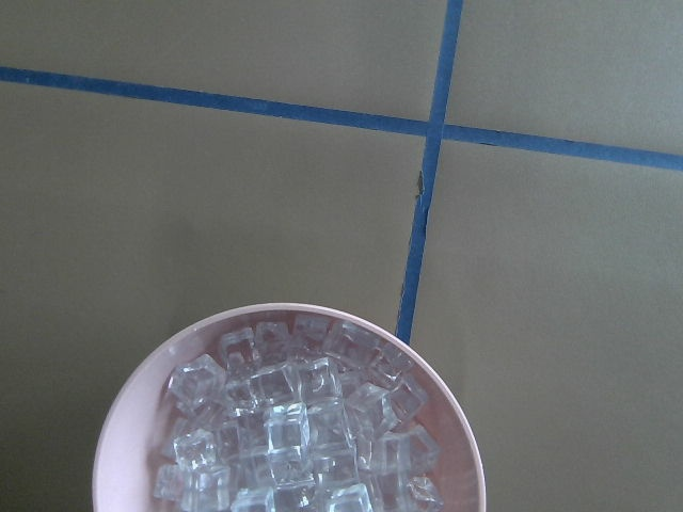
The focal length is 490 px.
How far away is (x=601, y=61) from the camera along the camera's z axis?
1.080 feet

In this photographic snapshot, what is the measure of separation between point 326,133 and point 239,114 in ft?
0.20

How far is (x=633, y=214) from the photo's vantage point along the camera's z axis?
13.05 inches

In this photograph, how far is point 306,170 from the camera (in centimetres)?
34.2

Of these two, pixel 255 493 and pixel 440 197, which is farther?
pixel 440 197

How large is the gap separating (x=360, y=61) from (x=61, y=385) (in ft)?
1.03

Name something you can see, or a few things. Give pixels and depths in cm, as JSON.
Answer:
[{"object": "ice cubes", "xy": [298, 427], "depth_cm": 28.8}]

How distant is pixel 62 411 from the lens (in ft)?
1.17

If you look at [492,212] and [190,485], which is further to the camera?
[492,212]

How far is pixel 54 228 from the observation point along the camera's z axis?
353 millimetres

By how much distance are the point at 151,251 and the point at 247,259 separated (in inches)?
2.72

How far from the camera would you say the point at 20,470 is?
14.20 inches

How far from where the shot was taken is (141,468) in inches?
11.50

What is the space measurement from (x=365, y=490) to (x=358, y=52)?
0.913ft

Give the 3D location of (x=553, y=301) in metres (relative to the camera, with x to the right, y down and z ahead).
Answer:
(0.143, 0.032, 0.336)

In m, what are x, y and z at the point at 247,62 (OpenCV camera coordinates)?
(-0.066, -0.133, 0.342)

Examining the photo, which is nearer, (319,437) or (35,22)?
(319,437)

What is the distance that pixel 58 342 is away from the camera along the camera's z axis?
1.168ft
